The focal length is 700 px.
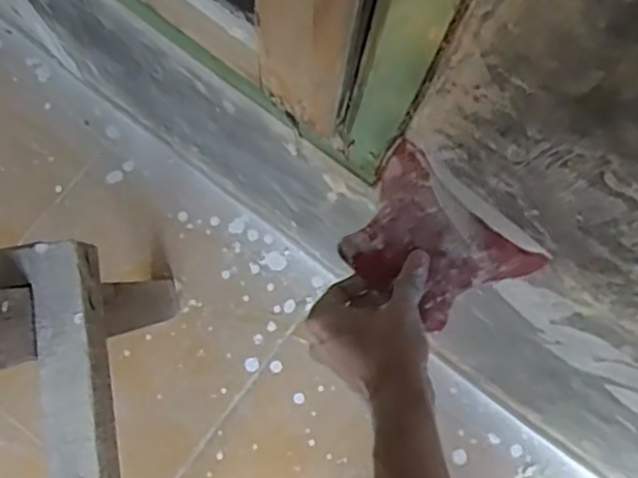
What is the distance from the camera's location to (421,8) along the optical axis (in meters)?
0.321

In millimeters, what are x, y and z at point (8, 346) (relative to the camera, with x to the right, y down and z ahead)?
(-221, 77, 487)

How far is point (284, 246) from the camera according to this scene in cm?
104.6

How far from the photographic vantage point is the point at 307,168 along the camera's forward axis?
0.664m

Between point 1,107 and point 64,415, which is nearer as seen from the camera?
point 64,415

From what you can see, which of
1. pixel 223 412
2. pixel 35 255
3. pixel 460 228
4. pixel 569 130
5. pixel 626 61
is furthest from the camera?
pixel 223 412

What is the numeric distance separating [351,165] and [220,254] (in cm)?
50.2

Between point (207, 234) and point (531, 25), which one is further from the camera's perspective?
point (207, 234)

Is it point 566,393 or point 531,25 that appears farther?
point 566,393

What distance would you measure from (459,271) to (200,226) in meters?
0.617

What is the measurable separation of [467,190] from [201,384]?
2.143 ft

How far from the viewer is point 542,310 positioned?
0.558 metres

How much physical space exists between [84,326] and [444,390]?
61.9cm

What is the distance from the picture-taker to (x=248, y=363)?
3.306 ft

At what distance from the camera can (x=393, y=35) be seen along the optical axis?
1.167ft

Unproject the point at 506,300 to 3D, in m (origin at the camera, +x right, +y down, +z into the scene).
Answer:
(0.158, 0.052, 0.599)

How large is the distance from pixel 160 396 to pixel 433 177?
0.666 metres

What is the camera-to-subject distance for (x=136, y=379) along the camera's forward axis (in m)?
0.989

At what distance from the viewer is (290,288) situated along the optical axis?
1.037 m

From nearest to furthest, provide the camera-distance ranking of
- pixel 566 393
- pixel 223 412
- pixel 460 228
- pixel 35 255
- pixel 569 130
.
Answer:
pixel 569 130
pixel 460 228
pixel 35 255
pixel 566 393
pixel 223 412

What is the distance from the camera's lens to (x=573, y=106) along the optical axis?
30.7 centimetres

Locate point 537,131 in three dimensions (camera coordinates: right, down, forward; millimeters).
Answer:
(106, -52, 346)

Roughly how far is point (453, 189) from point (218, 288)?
62.7cm
